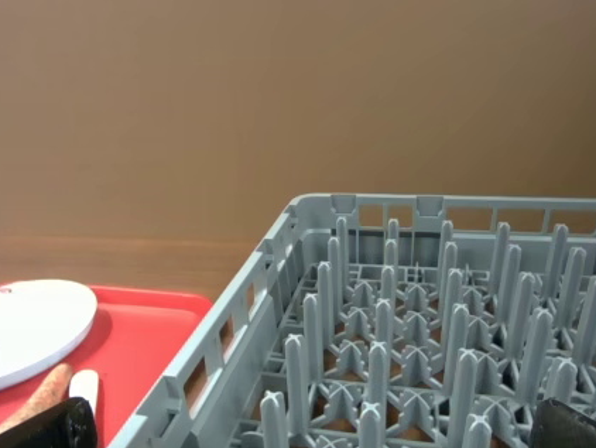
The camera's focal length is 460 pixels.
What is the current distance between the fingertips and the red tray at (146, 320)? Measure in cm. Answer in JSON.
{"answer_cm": 42.5}
